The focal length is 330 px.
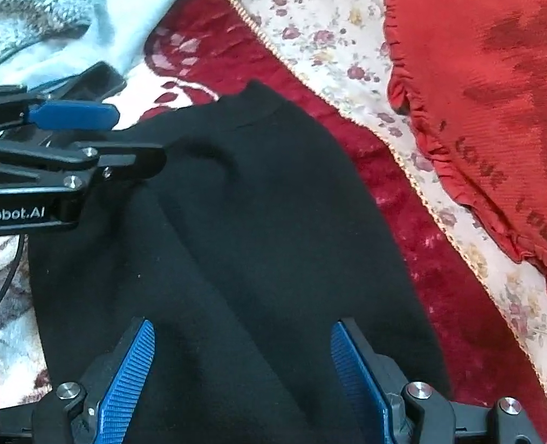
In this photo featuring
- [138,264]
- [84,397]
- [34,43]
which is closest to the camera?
[84,397]

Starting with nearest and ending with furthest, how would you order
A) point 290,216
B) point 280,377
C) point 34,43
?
point 280,377 → point 290,216 → point 34,43

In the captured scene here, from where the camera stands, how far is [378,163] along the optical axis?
0.745 feet

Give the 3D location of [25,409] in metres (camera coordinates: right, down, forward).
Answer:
(-0.064, 0.050, 0.059)

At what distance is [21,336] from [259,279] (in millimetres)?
170

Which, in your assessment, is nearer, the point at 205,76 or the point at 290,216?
the point at 290,216

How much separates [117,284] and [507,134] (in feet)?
0.877

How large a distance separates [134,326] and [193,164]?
124mm

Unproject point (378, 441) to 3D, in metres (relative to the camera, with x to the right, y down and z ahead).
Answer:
(0.028, 0.053, 0.067)

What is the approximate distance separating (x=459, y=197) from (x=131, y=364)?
0.266m

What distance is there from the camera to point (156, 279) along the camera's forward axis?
152mm

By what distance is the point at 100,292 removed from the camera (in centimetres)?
15.3

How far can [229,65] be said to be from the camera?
33.2 centimetres

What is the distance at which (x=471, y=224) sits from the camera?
9.43 inches

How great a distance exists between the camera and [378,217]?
189 millimetres

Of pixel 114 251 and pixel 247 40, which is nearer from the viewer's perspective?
pixel 114 251

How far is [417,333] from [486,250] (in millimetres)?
129

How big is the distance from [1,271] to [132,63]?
0.932ft

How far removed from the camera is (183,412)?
11.9 centimetres

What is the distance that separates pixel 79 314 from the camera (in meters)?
0.147

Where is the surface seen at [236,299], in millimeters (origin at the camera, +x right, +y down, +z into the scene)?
(-17, 36, 153)

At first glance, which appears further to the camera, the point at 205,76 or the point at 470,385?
the point at 205,76

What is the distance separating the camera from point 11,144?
9.6 cm
